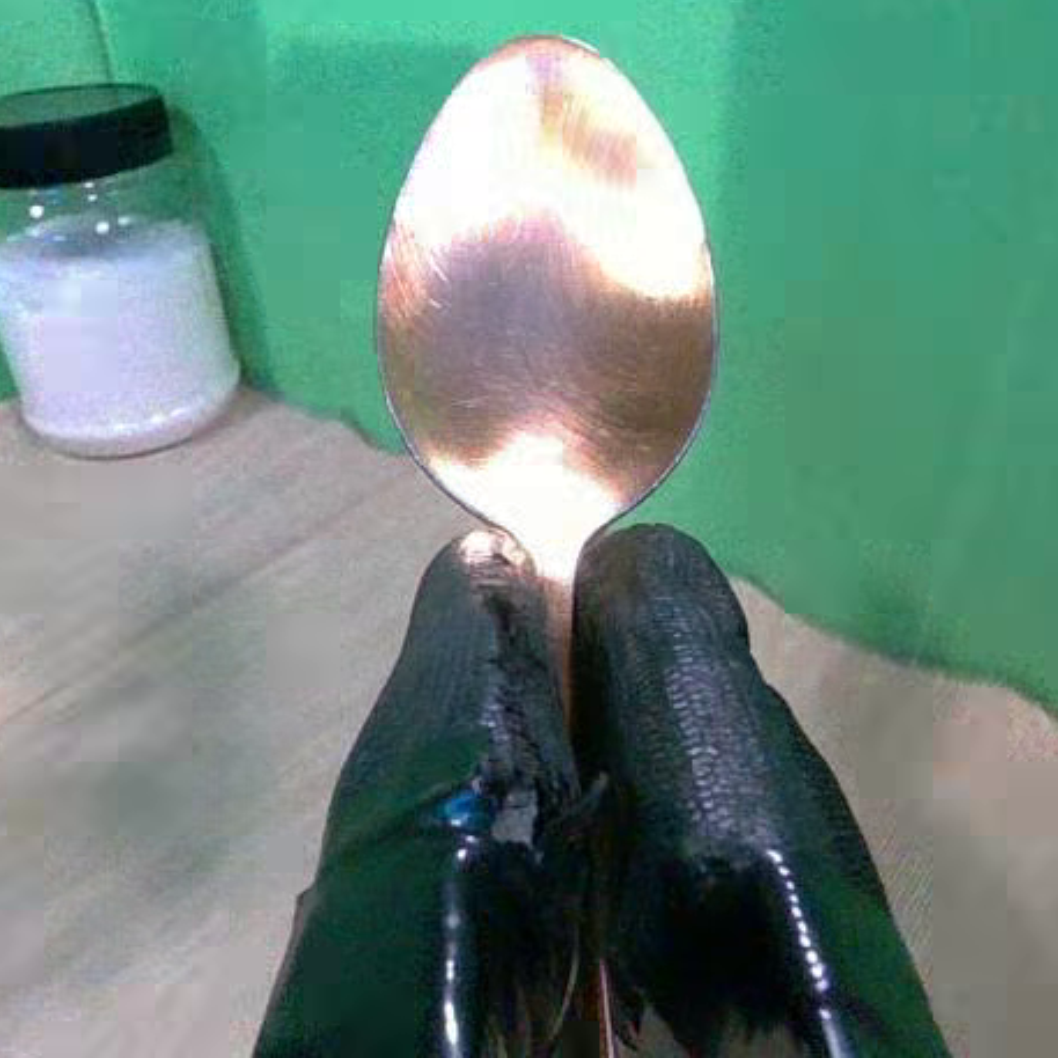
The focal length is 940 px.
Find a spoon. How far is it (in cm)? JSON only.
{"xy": [547, 285], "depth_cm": 10.9}
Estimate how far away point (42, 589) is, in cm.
36.2
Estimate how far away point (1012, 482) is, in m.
0.235
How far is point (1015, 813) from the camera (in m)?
0.252
